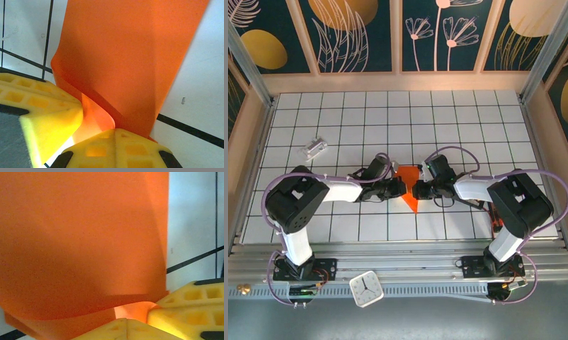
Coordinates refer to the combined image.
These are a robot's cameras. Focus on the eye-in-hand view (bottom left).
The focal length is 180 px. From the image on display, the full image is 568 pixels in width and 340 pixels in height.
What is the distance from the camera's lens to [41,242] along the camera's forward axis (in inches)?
2.87

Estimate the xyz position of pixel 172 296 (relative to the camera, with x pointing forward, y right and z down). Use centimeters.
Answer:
(11.4, 3.9, 2.6)

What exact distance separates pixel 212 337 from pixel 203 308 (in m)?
0.020

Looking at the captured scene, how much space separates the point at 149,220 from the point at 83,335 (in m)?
0.074

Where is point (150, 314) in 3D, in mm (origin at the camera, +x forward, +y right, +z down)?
(108, 24, 35)

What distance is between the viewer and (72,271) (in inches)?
3.23

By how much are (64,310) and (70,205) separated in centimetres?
4.6

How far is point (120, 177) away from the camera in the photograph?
0.309 ft

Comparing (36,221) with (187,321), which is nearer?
(36,221)

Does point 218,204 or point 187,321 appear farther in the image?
point 218,204

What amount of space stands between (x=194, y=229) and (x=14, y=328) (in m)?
0.138

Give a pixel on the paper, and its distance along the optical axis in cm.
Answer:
(77, 234), 8.2 cm

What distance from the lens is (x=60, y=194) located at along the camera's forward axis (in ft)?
0.250

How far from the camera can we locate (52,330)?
7.7 centimetres

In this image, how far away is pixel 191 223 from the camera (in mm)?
141

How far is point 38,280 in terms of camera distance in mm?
73

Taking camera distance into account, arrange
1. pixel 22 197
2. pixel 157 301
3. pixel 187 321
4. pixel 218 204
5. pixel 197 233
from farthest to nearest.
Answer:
pixel 218 204, pixel 197 233, pixel 157 301, pixel 187 321, pixel 22 197

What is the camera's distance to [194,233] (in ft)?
0.474
